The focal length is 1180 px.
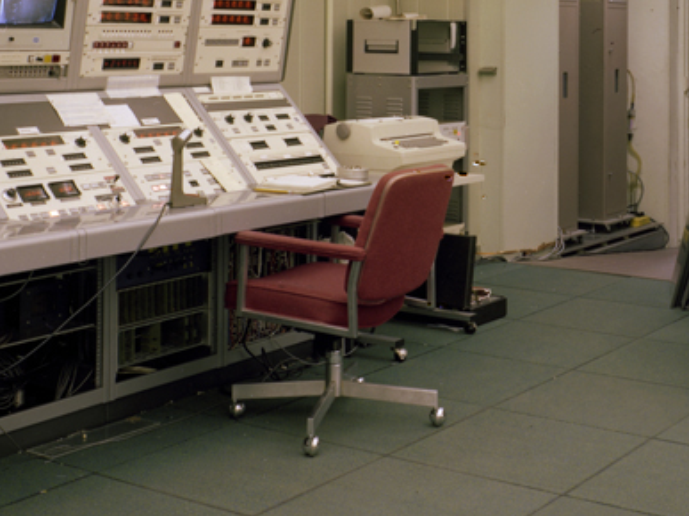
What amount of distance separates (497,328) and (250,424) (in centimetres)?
165

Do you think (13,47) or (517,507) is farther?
(13,47)

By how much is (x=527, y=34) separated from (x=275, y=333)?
2.97 m

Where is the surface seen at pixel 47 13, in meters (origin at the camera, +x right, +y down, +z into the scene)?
(-0.98, -0.81, 3.96)

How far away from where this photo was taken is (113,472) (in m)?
3.57

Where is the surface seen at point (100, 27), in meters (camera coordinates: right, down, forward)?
(-0.83, -0.79, 4.10)

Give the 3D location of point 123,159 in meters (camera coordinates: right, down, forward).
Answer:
(-0.72, -0.33, 3.97)

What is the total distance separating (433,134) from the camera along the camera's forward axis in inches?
194

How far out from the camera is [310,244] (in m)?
3.60

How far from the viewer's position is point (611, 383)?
14.4 ft

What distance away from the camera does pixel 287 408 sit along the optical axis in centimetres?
418

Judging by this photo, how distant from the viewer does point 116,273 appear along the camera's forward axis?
3875mm

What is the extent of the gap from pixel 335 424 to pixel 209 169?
3.21 feet

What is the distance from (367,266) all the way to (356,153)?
116 cm

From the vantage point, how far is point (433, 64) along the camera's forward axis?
6.32 meters

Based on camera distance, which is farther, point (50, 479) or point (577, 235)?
point (577, 235)

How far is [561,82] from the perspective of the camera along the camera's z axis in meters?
7.39

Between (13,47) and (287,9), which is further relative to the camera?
(287,9)

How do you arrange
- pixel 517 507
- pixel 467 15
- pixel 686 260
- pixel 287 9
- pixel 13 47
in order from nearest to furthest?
1. pixel 517 507
2. pixel 13 47
3. pixel 287 9
4. pixel 686 260
5. pixel 467 15

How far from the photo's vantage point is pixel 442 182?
370cm

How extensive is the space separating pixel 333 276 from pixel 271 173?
2.11 ft

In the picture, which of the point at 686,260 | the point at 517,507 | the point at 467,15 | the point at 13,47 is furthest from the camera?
the point at 467,15

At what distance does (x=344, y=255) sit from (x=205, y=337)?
3.25ft
